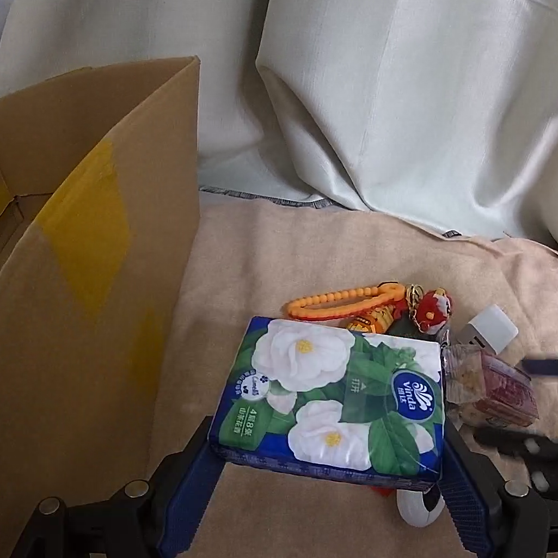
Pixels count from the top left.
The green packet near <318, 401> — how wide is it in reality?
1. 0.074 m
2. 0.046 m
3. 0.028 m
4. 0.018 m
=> 1.
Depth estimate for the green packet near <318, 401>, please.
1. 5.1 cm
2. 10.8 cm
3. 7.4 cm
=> 2.
